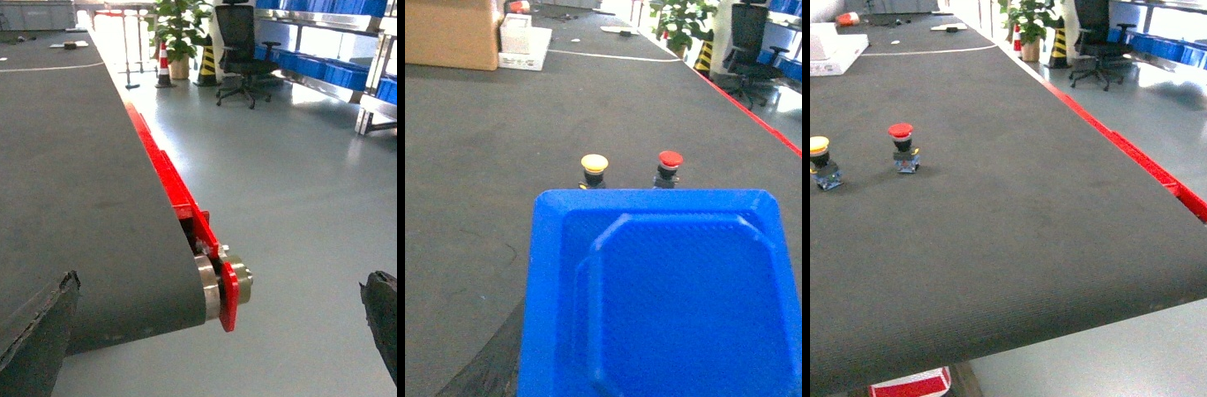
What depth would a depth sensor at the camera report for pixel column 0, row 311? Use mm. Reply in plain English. 371 millimeters, roughly.
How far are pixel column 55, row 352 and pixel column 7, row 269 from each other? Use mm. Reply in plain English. Around 394 millimeters.
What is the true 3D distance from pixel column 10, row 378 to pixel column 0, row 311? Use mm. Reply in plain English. 362 millimeters or so.
